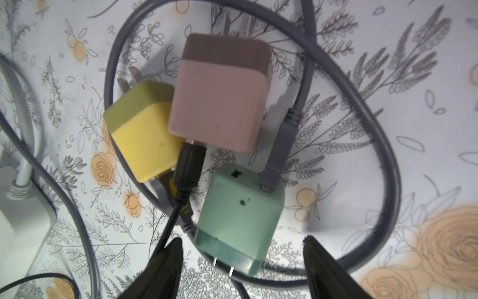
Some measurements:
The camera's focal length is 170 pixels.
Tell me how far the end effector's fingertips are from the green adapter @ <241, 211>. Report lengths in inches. 1.0 in in a straight line.
